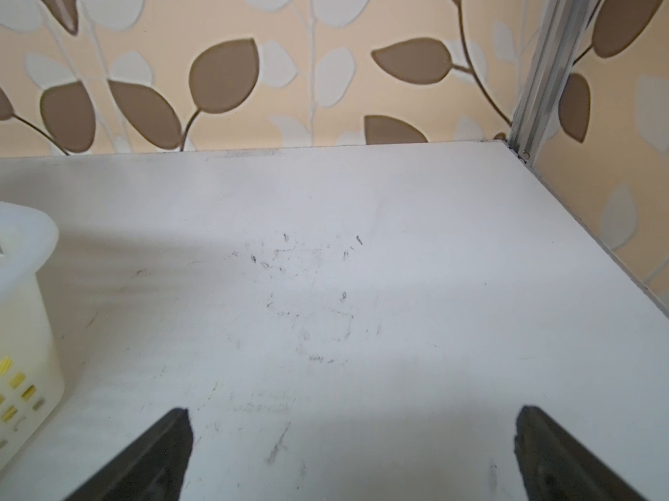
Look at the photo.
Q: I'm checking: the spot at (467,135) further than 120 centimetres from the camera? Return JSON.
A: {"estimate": false}
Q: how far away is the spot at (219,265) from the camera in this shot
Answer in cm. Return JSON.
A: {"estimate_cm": 29.8}
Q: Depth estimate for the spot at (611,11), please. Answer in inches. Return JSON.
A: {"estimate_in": 13.9}
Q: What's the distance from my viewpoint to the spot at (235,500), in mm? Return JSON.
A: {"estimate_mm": 170}
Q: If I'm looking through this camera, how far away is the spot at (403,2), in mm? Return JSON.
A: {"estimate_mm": 396}
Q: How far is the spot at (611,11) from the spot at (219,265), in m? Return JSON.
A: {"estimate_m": 0.498}
